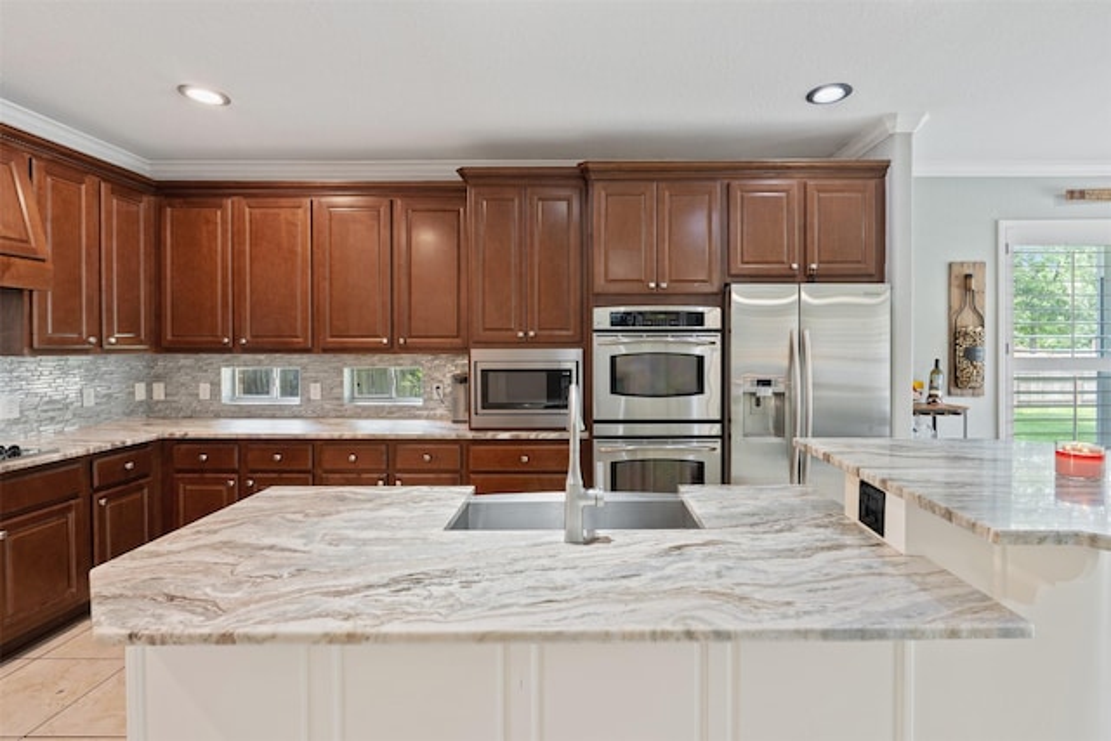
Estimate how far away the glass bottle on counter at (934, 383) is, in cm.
408.2
